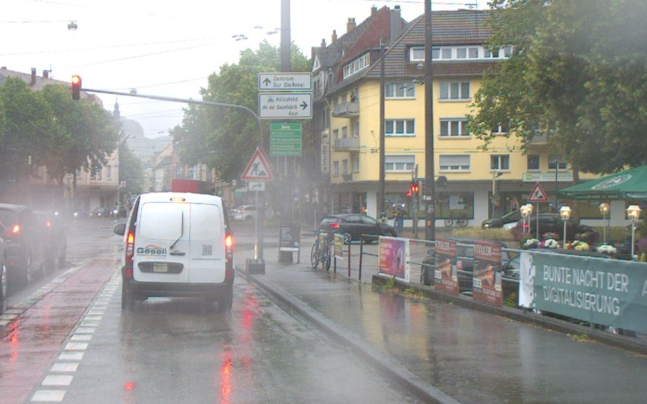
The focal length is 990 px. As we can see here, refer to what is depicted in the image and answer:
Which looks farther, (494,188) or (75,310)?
(494,188)

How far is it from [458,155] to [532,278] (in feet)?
216

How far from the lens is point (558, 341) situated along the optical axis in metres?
12.6

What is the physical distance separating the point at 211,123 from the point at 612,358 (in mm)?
22589

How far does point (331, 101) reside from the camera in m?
32.5

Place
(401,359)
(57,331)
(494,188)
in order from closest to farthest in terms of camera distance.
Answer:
(401,359) → (57,331) → (494,188)

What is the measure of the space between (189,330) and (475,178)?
6529cm

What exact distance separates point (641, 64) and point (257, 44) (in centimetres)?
1273

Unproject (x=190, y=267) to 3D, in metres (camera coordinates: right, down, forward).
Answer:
(-1.98, 0.93, 14.67)

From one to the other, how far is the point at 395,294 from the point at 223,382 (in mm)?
5711

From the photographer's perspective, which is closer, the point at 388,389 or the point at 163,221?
the point at 388,389

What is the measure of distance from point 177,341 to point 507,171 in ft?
216

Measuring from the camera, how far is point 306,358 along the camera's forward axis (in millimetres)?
32677

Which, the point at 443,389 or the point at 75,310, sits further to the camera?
the point at 75,310

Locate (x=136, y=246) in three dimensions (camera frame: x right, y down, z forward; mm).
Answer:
(-2783, 638, 14573)

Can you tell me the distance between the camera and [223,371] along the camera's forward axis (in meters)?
14.7

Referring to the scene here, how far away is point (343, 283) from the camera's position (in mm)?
32512

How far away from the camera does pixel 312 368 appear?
32539mm

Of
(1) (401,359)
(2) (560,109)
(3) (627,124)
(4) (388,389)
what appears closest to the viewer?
(4) (388,389)

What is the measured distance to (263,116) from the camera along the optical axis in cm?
3239

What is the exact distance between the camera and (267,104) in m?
32.4

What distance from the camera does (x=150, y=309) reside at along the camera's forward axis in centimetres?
1453

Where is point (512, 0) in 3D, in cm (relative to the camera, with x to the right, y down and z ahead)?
(1057, -1077, 5649)
